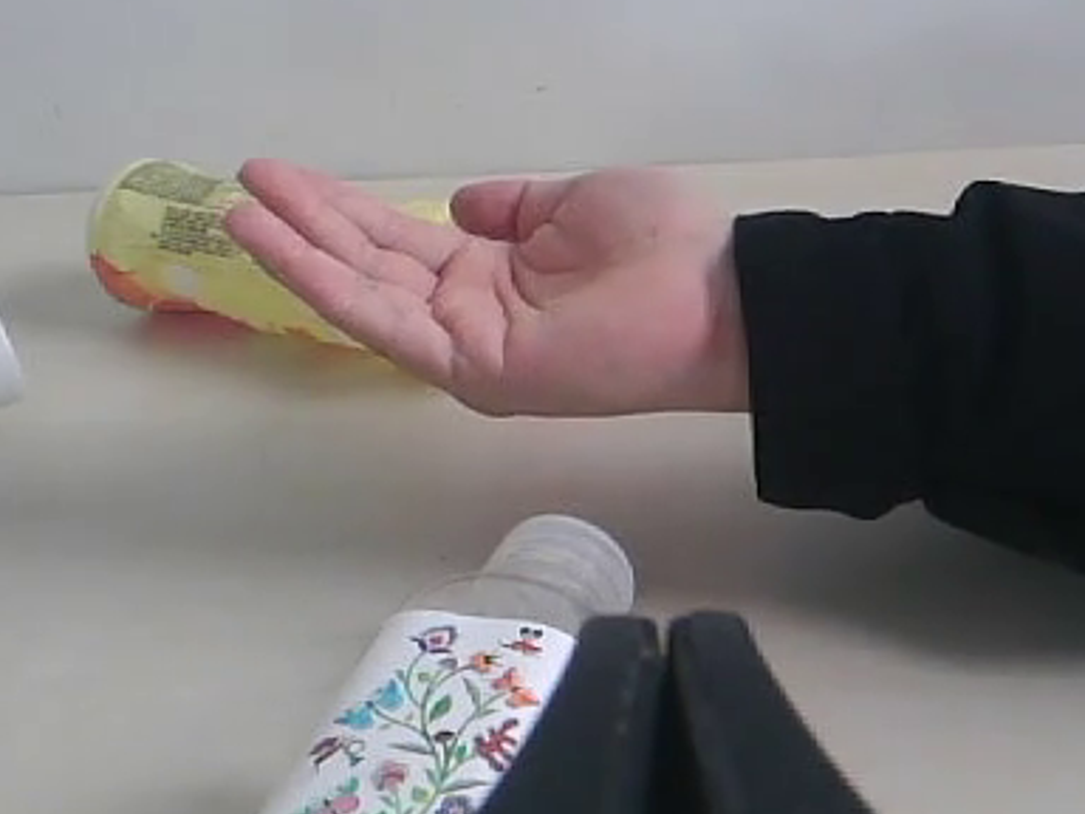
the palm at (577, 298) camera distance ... 36.7 cm.
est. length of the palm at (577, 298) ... 12.2 cm.
